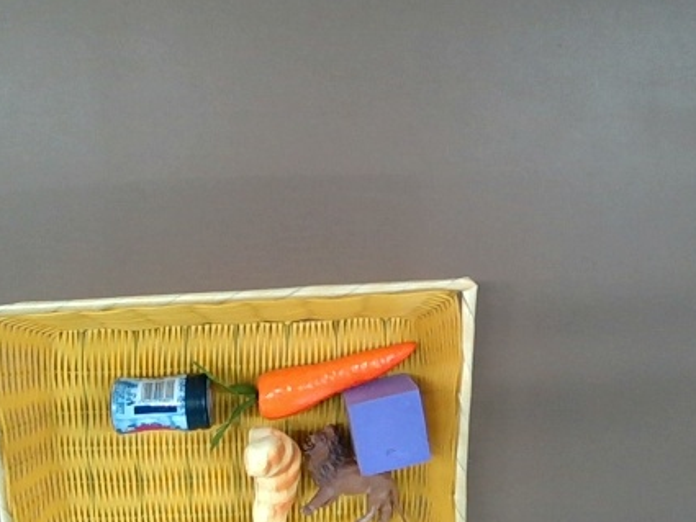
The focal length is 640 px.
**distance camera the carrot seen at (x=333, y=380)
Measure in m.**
Maybe 0.525 m.

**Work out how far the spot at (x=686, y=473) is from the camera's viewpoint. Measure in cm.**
Maybe 59.2 cm.

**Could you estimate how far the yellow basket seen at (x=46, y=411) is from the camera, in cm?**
Roughly 53.2 cm.

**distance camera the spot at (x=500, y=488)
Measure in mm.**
I'd say 580 mm.

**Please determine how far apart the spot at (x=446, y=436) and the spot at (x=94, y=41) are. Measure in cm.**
~42.6 cm

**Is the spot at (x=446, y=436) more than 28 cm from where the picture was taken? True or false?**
True

